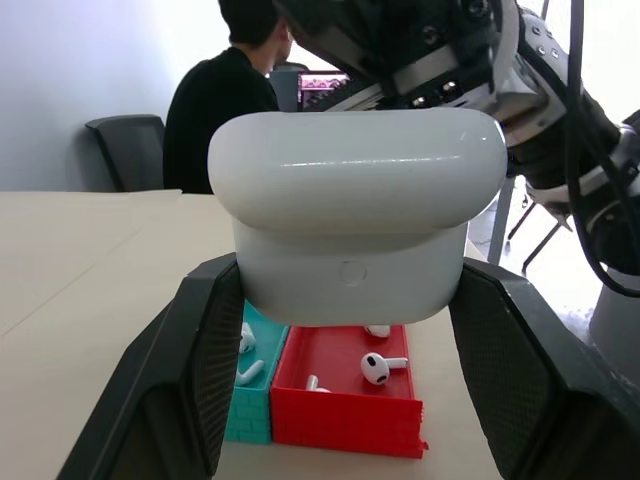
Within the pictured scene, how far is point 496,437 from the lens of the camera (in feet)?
0.236

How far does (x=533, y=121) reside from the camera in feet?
0.711

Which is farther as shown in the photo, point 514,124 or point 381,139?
point 514,124

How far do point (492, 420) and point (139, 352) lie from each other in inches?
2.55

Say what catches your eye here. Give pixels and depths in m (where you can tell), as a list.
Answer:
- seated person [223,100]
- white case [355,216]: 0.074 m

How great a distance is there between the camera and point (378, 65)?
132 millimetres

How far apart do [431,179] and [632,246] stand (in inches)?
9.63

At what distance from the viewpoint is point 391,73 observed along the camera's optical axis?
134 millimetres

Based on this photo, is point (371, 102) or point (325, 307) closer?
point (325, 307)

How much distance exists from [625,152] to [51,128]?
102.4cm

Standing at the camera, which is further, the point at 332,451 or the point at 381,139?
the point at 332,451

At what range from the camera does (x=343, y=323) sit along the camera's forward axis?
0.092 meters

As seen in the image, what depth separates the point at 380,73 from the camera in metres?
0.134

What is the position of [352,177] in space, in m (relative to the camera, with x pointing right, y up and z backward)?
(0.006, 0.012, -0.071)

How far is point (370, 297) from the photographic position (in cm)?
8.8

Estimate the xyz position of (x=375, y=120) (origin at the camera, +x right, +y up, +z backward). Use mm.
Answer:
(11, 23, -76)

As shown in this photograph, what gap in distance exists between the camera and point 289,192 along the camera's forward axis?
0.072 meters

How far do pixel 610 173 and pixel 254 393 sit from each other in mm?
234
